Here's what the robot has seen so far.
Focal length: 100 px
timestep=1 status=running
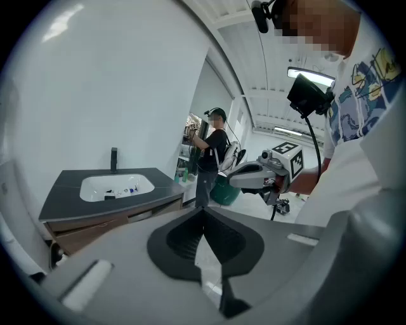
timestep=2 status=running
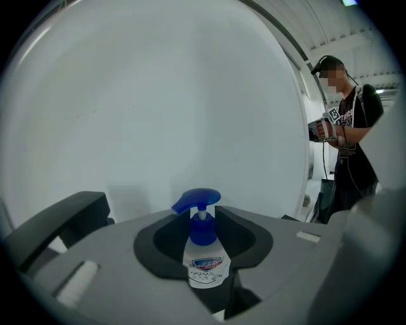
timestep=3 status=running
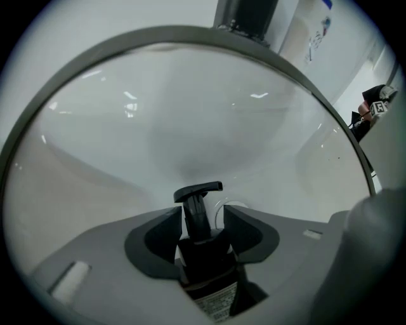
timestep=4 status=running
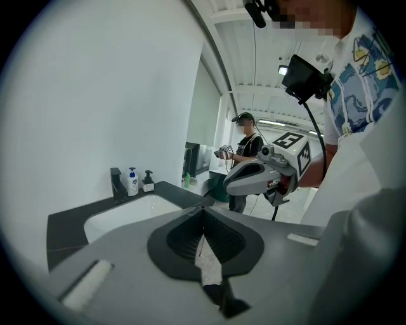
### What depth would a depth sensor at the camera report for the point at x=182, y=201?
Roughly 1.7 feet.

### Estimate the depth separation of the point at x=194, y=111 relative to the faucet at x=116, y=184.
3.2 feet, approximately.

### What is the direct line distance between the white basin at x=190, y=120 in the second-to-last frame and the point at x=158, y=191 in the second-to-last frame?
0.3 feet or so.

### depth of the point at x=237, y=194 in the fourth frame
Depth: 0.5 feet.

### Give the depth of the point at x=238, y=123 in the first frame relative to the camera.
That's 8.7 feet.

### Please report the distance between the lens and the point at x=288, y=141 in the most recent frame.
0.5 feet.

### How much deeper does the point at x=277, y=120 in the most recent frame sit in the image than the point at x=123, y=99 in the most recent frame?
Something like 9.4 feet.

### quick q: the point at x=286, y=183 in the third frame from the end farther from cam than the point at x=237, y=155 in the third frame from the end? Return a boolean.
True

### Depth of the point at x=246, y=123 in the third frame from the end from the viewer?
The depth is 0.5 feet.

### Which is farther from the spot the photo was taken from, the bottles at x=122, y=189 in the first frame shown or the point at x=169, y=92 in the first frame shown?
Looks like the point at x=169, y=92 in the first frame shown.

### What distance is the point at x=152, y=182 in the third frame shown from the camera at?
It's about 0.4 feet away.

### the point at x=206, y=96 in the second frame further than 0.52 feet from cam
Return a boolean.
False

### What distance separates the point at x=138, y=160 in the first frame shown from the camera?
Estimated at 2.4 feet.

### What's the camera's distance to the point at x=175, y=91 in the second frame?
I'd estimate 0.4 feet.

